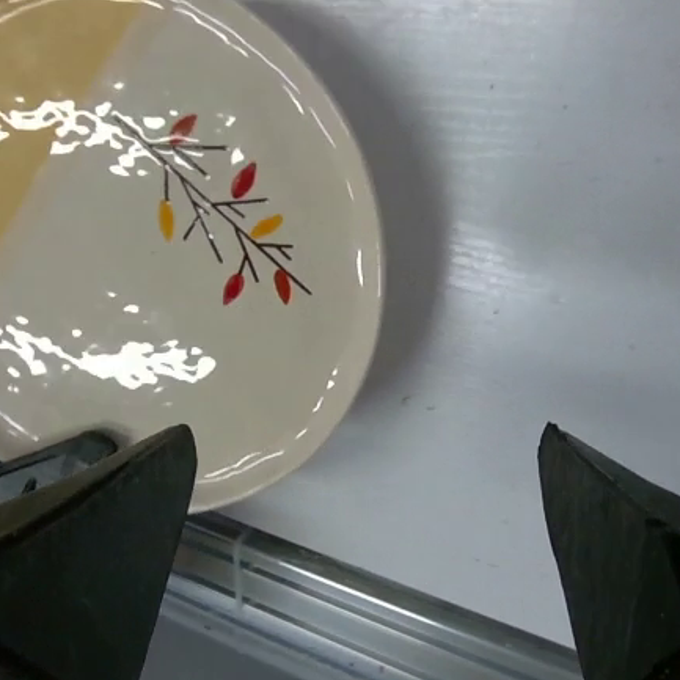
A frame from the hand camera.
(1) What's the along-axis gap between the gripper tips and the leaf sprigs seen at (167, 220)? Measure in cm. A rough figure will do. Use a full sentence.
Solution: The along-axis distance from the fingertips to the leaf sprigs seen at (167, 220) works out to 12 cm.
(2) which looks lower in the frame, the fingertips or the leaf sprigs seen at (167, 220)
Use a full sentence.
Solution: In the frame, the fingertips appear lower than the leaf sprigs seen at (167, 220).
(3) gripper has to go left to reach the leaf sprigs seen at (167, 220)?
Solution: Yes
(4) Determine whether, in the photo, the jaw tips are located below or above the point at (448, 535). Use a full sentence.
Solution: In the photo, the jaw tips are above the point at (448, 535).
